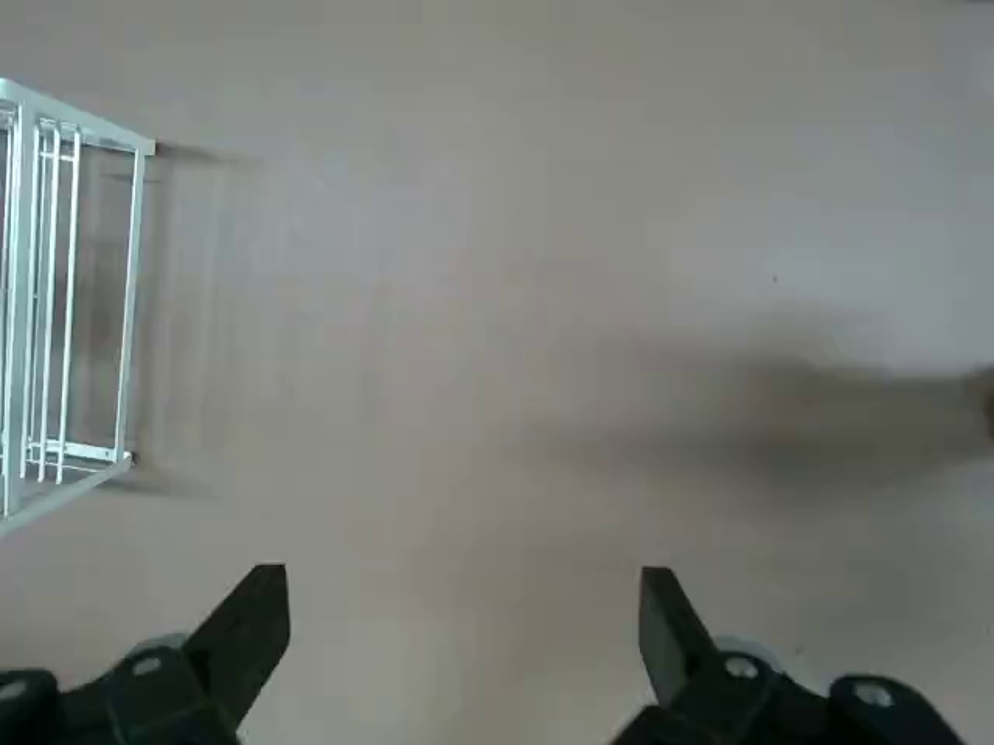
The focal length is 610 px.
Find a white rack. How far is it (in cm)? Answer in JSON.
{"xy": [53, 466], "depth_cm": 58.3}
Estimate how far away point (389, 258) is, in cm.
57.1
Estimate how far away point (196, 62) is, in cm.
54.3
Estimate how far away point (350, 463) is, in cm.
59.9
